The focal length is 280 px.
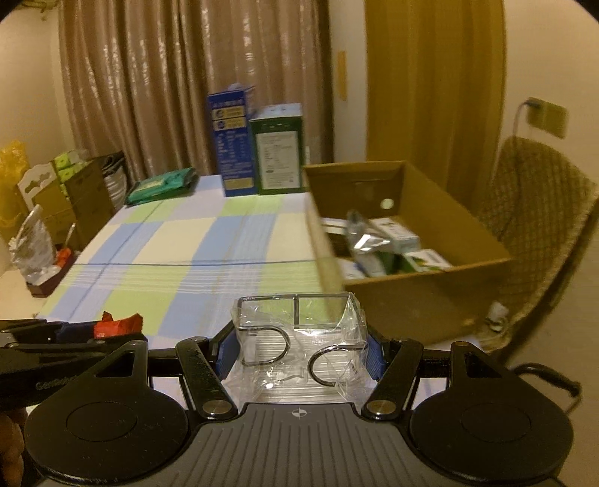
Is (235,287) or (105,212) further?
(105,212)

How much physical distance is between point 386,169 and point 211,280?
0.371m

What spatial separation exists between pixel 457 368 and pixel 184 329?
0.365 m

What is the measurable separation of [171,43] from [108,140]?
30.26 inches

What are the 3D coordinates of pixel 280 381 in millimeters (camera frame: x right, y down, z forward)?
(-7, 53, 114)

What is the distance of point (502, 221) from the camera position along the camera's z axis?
66.8 centimetres

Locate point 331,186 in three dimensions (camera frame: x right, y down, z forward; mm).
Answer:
(64, -133, 508)

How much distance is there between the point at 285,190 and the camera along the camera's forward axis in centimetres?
66.6

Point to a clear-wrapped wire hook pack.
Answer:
(300, 337)

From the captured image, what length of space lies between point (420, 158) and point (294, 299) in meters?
0.810

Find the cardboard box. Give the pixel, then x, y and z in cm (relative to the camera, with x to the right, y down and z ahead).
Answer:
(412, 240), at (17.4, -2.8, 40.2)

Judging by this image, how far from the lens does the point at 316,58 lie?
117.1 cm

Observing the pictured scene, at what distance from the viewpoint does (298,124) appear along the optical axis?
567mm

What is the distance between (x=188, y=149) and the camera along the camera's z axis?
4.794 ft

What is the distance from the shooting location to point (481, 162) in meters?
0.763

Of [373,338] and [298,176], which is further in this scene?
[298,176]

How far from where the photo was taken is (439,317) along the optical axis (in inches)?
10.83

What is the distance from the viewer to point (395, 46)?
569mm

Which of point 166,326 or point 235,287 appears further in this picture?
point 235,287
